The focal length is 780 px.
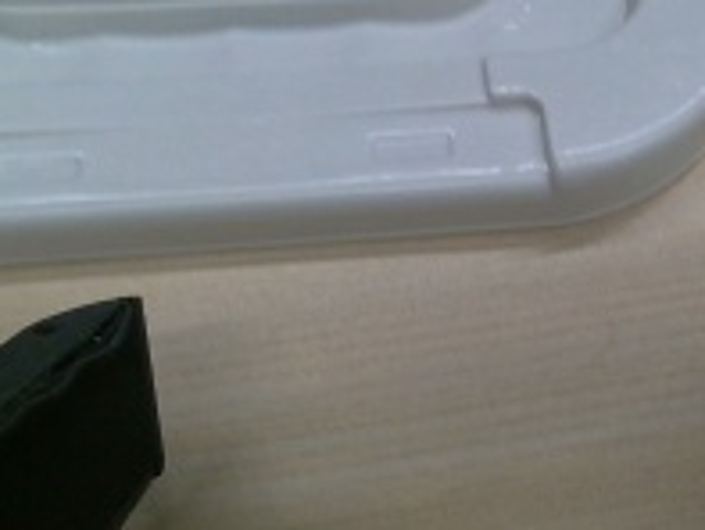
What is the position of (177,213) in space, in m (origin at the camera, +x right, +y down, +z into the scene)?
(-0.025, -0.007, 0.119)

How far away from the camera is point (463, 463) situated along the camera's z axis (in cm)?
10.7

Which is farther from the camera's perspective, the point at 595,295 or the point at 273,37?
the point at 273,37

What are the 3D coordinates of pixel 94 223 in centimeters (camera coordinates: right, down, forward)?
(-3.7, -0.6, 11.9)

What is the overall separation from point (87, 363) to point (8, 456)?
0.49 inches

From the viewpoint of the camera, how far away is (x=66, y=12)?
0.447 ft

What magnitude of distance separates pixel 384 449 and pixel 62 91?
2.95 inches

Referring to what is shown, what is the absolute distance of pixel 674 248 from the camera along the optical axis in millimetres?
118

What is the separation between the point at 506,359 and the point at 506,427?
1.0 cm

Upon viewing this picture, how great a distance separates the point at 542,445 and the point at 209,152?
65mm

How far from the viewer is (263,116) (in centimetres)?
12.3

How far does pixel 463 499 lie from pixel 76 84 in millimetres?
87

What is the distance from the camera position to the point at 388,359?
0.376ft

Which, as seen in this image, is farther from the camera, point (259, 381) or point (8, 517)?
point (259, 381)

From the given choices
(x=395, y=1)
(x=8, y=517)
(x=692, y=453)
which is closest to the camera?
(x=8, y=517)

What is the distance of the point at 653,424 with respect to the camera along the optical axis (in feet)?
0.35

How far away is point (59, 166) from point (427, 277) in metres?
0.06

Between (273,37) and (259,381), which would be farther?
(273,37)

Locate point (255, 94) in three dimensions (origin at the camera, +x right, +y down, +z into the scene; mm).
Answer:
(-15, -27, 126)

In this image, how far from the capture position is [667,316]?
0.11 meters

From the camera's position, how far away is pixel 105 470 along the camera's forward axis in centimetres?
8.0

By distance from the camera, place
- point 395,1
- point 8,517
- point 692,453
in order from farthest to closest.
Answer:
point 395,1 → point 692,453 → point 8,517

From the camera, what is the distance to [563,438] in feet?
0.35
